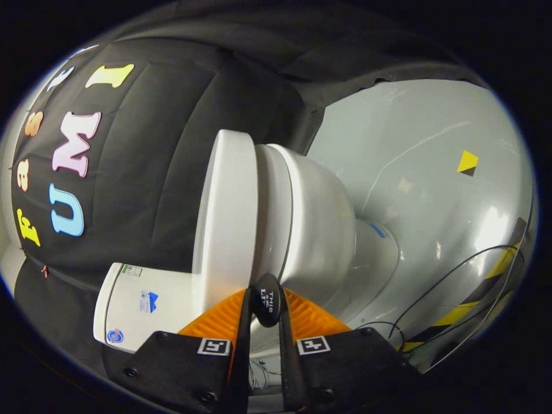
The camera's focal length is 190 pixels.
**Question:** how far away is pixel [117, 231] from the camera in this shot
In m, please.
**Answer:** It's roughly 0.667 meters from the lens.

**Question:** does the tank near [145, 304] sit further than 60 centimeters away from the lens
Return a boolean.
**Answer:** False

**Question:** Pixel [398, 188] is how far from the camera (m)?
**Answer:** That's 0.336 meters.

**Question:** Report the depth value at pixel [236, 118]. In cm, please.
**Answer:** Approximately 67.2 centimeters.

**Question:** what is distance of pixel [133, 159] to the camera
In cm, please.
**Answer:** Somewhere near 58.8 centimeters.

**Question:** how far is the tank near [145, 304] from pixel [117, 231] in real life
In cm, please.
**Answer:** It comes to 62.2 centimeters.

